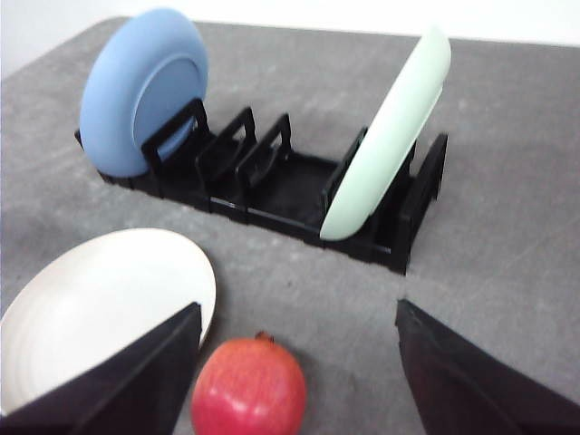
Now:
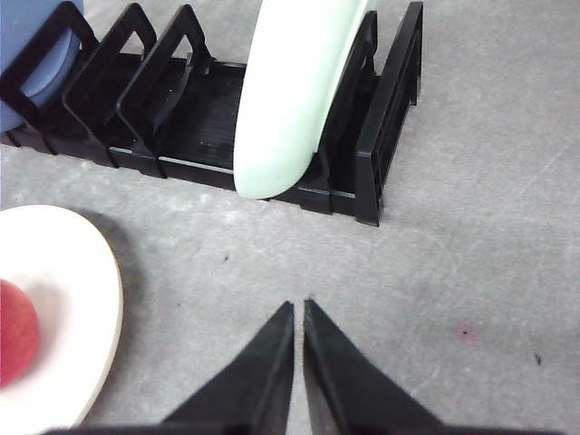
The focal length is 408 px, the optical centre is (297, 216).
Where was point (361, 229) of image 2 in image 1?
[391, 276]
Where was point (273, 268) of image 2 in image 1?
[325, 295]
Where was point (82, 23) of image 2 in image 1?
[203, 113]
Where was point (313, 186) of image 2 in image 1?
[362, 240]
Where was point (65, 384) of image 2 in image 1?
hidden
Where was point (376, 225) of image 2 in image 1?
[403, 274]
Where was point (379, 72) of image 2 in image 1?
[414, 174]
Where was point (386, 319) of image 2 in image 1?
hidden
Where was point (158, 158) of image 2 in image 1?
[247, 209]
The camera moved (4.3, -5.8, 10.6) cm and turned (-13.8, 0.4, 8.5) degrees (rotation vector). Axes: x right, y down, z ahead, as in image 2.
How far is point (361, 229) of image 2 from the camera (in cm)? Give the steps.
In image 1: (391, 276)
Lens distortion: small
Without the rotation = (391, 276) rotated by (13.8, -0.4, -8.5) degrees = (388, 163)
Disparity in y = 163 - 229 = -66 px
Pixels from centre = 163 - 216 = -53 px
Depth = (focal length * move down - pixels from centre * move ahead) / disparity = (408 * (-5.8) - (-53) * 10.6) / (-66) = (-2366.4 - (-561.8)) / (-66) = -1804.6 / (-66) = 27.3 cm
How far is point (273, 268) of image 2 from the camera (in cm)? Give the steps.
In image 1: (325, 295)
Lens distortion: small
Without the rotation = (325, 295) rotated by (13.8, -0.4, -8.5) degrees = (326, 191)
Disparity in y = 191 - 268 = -77 px
Pixels from centre = 191 - 216 = -25 px
Depth = (focal length * move down - pixels from centre * move ahead) / disparity = (408 * (-5.8) - (-25) * 10.6) / (-77) = (-2366.4 - (-265)) / (-77) = -2101.4 / (-77) = 27.3 cm
